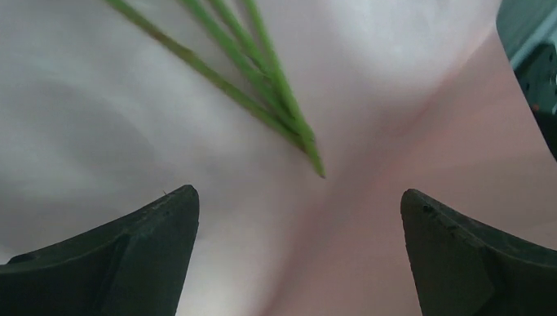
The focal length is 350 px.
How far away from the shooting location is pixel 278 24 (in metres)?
0.175

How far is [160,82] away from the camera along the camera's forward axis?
0.514ft

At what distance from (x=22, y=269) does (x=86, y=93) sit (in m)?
0.096

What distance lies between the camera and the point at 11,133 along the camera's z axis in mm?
137

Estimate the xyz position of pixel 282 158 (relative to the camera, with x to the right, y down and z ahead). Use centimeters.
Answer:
(0.3, 0.0, 19.7)

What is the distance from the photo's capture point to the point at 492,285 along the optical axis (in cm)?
7.4

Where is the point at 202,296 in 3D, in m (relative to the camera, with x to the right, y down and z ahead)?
(-0.041, 0.075, 0.195)

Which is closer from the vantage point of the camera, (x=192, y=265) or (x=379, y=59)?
(x=192, y=265)

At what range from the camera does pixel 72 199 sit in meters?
0.152

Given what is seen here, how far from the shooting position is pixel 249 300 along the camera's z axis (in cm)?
21.2

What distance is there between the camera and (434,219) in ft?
0.355

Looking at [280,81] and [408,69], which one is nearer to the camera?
[280,81]

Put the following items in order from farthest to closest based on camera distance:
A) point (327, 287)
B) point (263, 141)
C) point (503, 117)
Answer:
point (503, 117)
point (327, 287)
point (263, 141)

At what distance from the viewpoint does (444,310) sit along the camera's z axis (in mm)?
101

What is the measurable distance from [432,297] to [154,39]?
145 mm

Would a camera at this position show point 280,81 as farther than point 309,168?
No

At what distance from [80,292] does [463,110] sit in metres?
0.269

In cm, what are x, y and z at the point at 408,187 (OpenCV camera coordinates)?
(9.4, 2.1, 24.8)

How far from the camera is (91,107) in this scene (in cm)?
14.7

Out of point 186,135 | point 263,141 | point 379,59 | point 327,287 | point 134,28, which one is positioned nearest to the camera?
point 134,28

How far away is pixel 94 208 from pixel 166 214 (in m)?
0.058

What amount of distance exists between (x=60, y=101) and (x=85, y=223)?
0.052 meters

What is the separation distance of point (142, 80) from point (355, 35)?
0.118m
